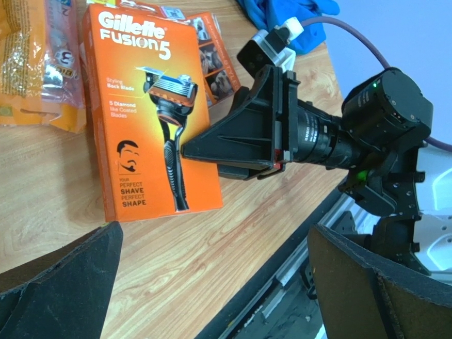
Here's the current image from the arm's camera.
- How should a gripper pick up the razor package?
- Grip it gently by its side edges, without crushing the cardboard.
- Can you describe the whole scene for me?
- A black robotic arm with a pointed gripper reaches over a wood-grain tabletop toward some packaged goods. Shiny plastic packets sit at the upper left, and a bit of blue material is at the top. Two dark gripper fingers show at the bottom of the view.
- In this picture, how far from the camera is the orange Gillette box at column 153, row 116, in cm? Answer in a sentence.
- Along the camera's viewing axis, the orange Gillette box at column 153, row 116 is 28.8 centimeters out.
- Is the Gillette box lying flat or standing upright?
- The Gillette box is lying flat with its printed front facing up.
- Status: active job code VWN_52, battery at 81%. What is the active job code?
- The active job code is VWN_52.
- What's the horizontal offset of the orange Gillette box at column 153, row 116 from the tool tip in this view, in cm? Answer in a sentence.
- To be in line with the orange Gillette box at column 153, row 116, the fingertips should slide 5.5 centimeters left.
